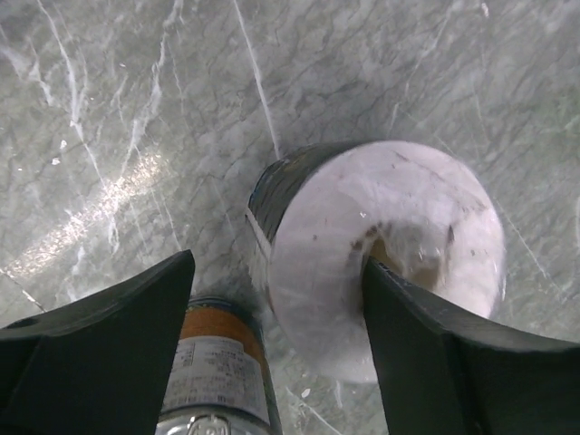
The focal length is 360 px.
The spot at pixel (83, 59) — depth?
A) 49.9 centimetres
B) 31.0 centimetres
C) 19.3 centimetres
C
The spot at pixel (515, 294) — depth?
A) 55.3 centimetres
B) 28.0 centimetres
B
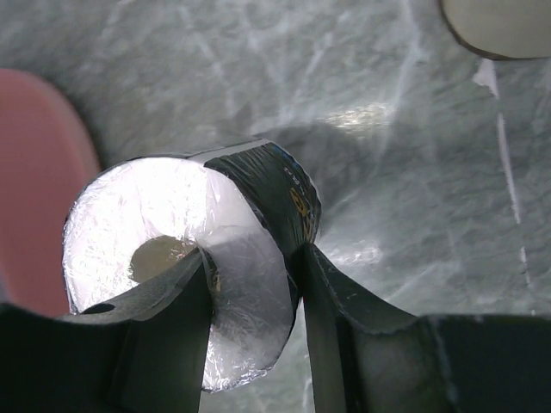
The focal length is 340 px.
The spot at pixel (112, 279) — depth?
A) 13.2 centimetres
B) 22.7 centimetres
A
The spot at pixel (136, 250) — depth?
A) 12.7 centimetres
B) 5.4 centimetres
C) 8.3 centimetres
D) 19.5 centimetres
A
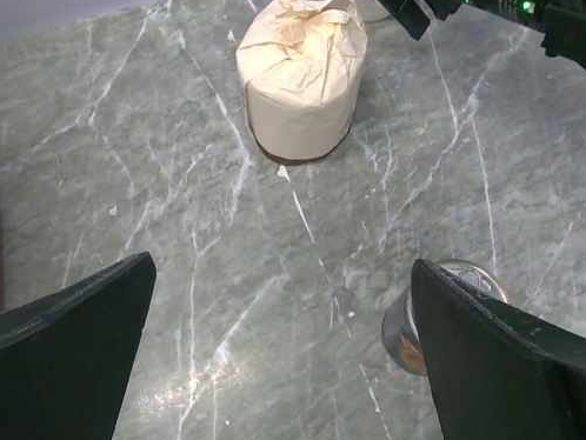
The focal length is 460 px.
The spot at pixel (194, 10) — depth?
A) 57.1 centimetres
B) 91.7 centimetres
A
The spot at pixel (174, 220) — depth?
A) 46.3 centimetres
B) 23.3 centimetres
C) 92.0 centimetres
A
